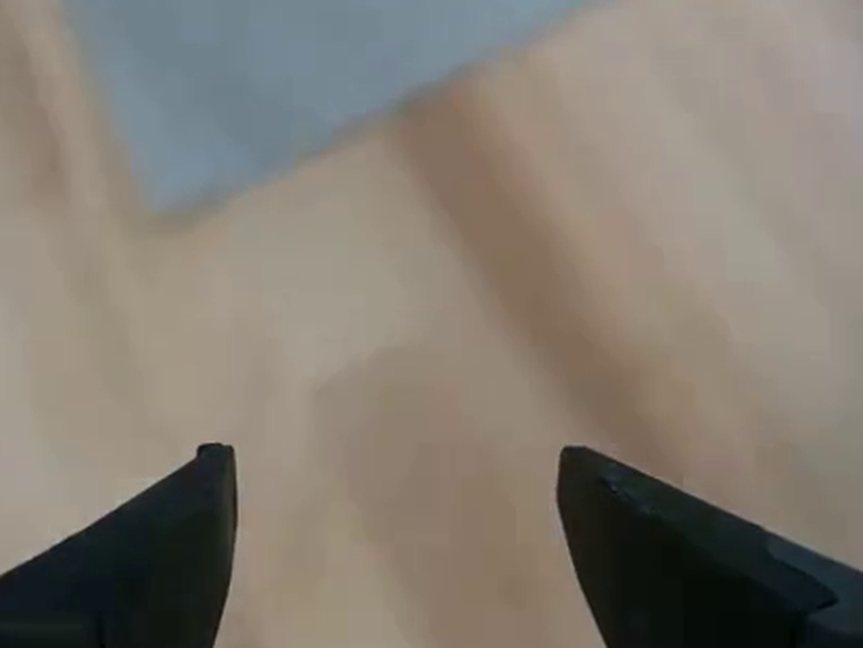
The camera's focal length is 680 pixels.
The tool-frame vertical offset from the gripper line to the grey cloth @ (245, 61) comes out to 7 cm up.
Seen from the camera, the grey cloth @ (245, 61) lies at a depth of 25 cm.
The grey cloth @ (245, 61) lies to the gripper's left.
